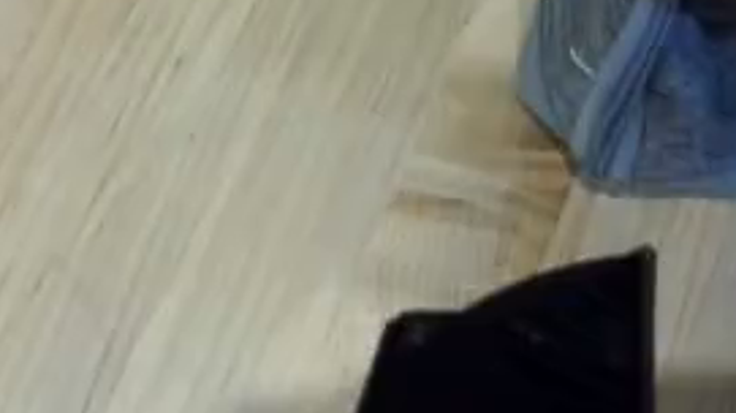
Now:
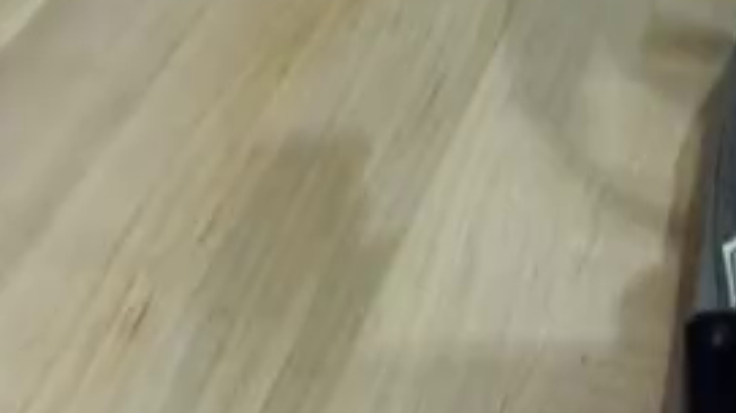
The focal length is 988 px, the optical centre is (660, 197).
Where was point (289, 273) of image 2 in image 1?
out of view
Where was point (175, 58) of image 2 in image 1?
out of view
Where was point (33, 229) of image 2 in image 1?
out of view
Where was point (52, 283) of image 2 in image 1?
out of view
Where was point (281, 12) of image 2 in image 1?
out of view
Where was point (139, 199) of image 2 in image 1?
out of view
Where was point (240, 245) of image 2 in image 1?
out of view
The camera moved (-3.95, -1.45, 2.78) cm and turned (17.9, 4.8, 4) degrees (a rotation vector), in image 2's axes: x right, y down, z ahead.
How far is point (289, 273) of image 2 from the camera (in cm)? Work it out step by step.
In image 1: out of view, so can't triangulate
Depth: about 27.3 cm
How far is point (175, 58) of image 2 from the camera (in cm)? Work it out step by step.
In image 1: out of view, so can't triangulate
Depth: about 30.6 cm
